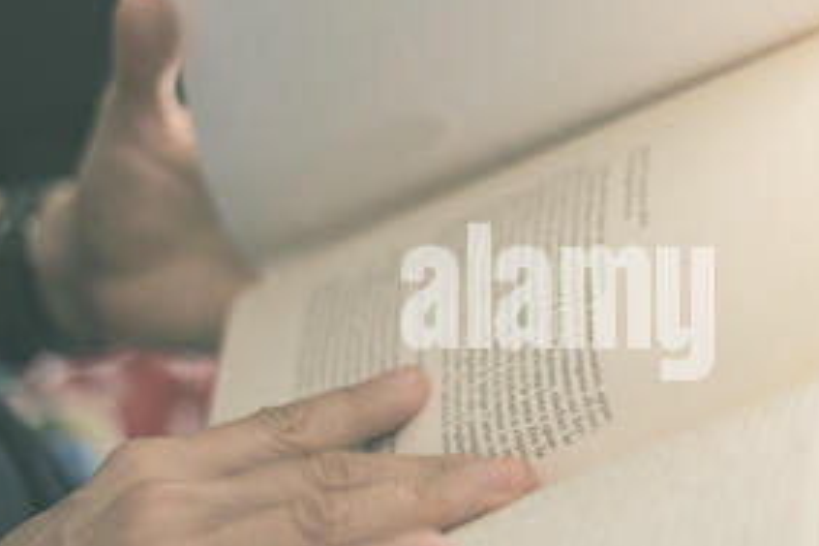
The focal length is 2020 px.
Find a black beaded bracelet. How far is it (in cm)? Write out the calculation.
Position in the image: (13, 286)
Edge pixels: (4, 196), (24, 364)
Span in pixels = sqrt((24 - 4)**2 + (364 - 196)**2) = 169 px
Physical span ~ 5.6 cm
Depth = focal length * physical span / span in pixels = 2020 * 5.6 / 169 = 66.9 cm
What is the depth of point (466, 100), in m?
0.56
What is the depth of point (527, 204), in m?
0.54
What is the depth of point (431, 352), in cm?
52.6
